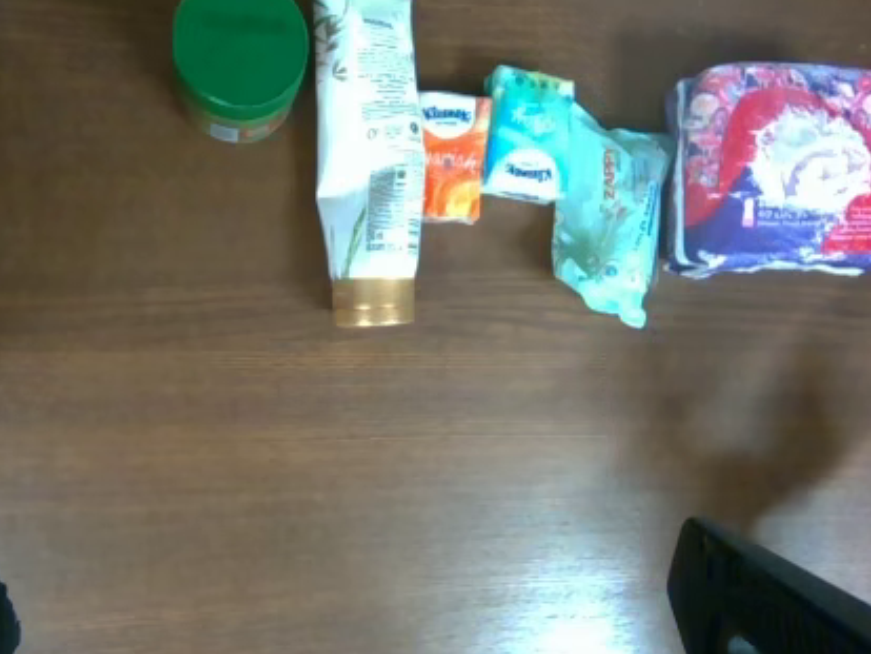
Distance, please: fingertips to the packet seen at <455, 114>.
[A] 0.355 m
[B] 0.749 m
A
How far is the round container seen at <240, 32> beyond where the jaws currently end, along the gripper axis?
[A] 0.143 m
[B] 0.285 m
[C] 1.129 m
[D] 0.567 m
B
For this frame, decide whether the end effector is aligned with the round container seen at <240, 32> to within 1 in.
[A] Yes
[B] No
B
